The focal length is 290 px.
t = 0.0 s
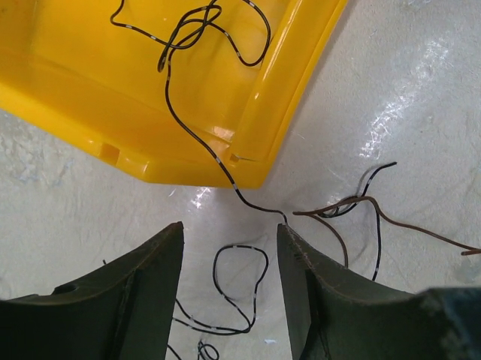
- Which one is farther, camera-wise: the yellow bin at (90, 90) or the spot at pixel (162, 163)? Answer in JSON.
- {"estimate": "yellow bin at (90, 90)"}
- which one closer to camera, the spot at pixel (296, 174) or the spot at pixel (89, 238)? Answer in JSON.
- {"estimate": "spot at pixel (296, 174)"}
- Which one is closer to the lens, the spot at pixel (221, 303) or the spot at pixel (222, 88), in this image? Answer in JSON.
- {"estimate": "spot at pixel (222, 88)"}
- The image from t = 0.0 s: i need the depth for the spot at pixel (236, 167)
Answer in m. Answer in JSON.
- {"estimate_m": 0.130}
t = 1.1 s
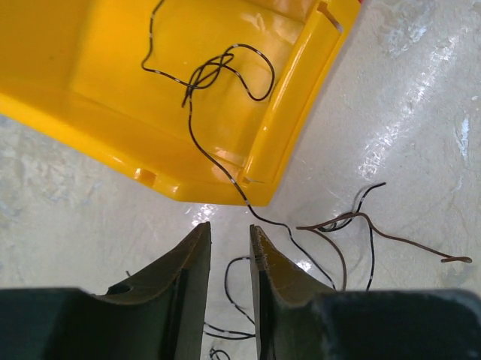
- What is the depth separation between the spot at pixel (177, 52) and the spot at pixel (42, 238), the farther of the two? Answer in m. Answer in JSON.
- {"estimate_m": 0.046}
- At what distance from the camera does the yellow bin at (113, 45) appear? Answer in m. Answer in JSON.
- {"estimate_m": 0.201}
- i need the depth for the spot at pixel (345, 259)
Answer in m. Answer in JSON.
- {"estimate_m": 0.202}
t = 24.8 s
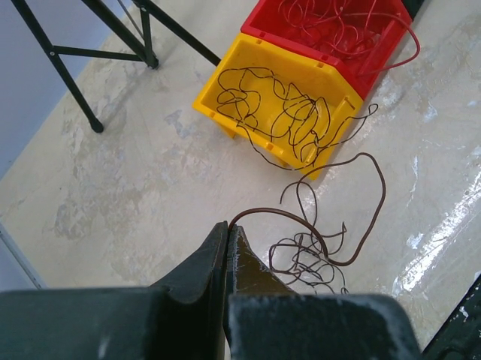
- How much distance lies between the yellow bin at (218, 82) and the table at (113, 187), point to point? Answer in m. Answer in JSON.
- {"estimate_m": 0.252}
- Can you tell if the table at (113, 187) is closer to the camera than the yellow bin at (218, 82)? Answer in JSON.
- {"estimate": false}
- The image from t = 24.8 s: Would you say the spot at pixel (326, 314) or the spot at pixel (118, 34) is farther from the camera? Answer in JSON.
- {"estimate": "spot at pixel (118, 34)"}
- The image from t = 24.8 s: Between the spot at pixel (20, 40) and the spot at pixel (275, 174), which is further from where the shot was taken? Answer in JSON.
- {"estimate": "spot at pixel (20, 40)"}
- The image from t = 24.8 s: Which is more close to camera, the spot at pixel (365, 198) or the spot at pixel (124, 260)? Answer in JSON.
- {"estimate": "spot at pixel (365, 198)"}
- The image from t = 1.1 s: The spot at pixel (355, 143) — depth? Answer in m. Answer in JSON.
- {"estimate_m": 0.189}
